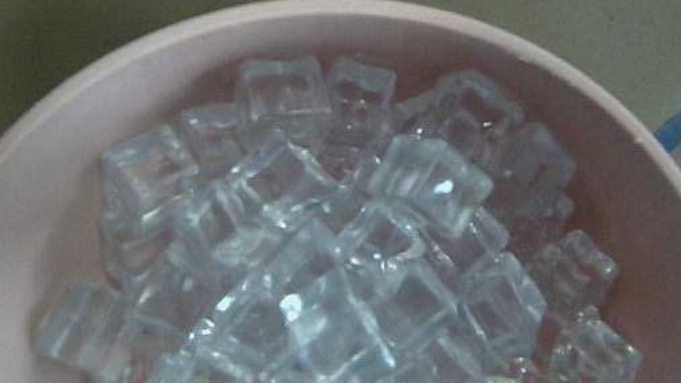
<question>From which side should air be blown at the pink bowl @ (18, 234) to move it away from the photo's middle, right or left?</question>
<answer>right</answer>
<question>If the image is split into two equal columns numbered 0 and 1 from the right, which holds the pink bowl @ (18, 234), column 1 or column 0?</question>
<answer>column 1</answer>
